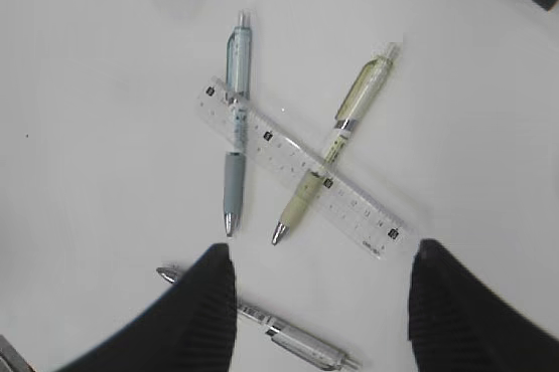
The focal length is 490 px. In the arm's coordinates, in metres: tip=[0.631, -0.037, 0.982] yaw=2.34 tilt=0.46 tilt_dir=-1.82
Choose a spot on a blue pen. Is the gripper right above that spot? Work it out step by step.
Blue pen: at (234, 184)
Where the gripper would land: (391, 179)
Gap right in the picture ≈ -0.104 m
Gap up in the picture ≈ -0.005 m
Picture right, in the arm's axes = (cos(yaw), sin(yaw)) = (cos(2.34), sin(2.34)) = (-0.696, 0.718)
Picture up, in the arm's axes = (-sin(yaw), cos(yaw)) = (-0.718, -0.696)
Move = gap right × picture right + gap up × picture up = -0.104 × (-0.696, 0.718) + (-0.005) × (-0.718, -0.696) = (0.076, -0.071) m
Goal = tip + move = (0.631, -0.037) + (0.076, -0.071) = (0.707, -0.108) m
Length of the move = √(0.076² + (-0.071)²) = 0.104 m
Lined up (within 0.02 m)? 0.104 ≥ 0.02, so no
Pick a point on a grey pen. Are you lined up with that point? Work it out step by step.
Grey pen: at (293, 337)
Where the gripper would land: (391, 179)
Gap right in the picture ≈ -0.061 m
Gap up in the picture ≈ -0.102 m
Picture right, in the arm's axes = (cos(yaw), sin(yaw)) = (cos(2.34), sin(2.34)) = (-0.696, 0.718)
Picture up, in the arm's axes = (-sin(yaw), cos(yaw)) = (-0.718, -0.696)
Move = gap right × picture right + gap up × picture up = -0.061 × (-0.696, 0.718) + (-0.102) × (-0.718, -0.696) = (0.116, 0.027) m
Goal = tip + move = (0.631, -0.037) + (0.116, 0.027) = (0.747, -0.010) m
Length of the move = √(0.116² + 0.027²) = 0.119 m
Lined up (within 0.02 m)? 0.119 ≥ 0.02, so no
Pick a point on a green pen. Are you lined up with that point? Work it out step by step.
Green pen: at (327, 145)
Where the gripper would land: (391, 179)
Gap right in the picture ≈ -0.041 m
Gap up in the picture ≈ 0.021 m
Picture right, in the arm's axes = (cos(yaw), sin(yaw)) = (cos(2.34), sin(2.34)) = (-0.696, 0.718)
Picture up, in the arm's axes = (-sin(yaw), cos(yaw)) = (-0.718, -0.696)
Move = gap right × picture right + gap up × picture up = -0.041 × (-0.696, 0.718) + 0.021 × (-0.718, -0.696) = (0.013, -0.044) m
Goal = tip + move = (0.631, -0.037) + (0.013, -0.044) = (0.644, -0.081) m
Length of the move = √(0.013² + (-0.044)²) = 0.046 m
Lined up (within 0.02 m)? 0.046 ≥ 0.02, so no
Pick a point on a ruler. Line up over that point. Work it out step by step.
Ruler: at (303, 170)
Where the gripper would land: (391, 179)
Gap right in the picture ≈ -0.057 m
Gap up in the picture ≈ 0.005 m
Picture right, in the arm's axes = (cos(yaw), sin(yaw)) = (cos(2.34), sin(2.34)) = (-0.696, 0.718)
Picture up, in the arm's axes = (-sin(yaw), cos(yaw)) = (-0.718, -0.696)
Move = gap right × picture right + gap up × picture up = -0.057 × (-0.696, 0.718) + 0.005 × (-0.718, -0.696) = (0.036, -0.044) m
Goal = tip + move = (0.631, -0.037) + (0.036, -0.044) = (0.667, -0.081) m
Length of the move = √(0.036² + (-0.044)²) = 0.057 m
Already lined up (within 0.02 m)? 0.057 ≥ 0.02, so no
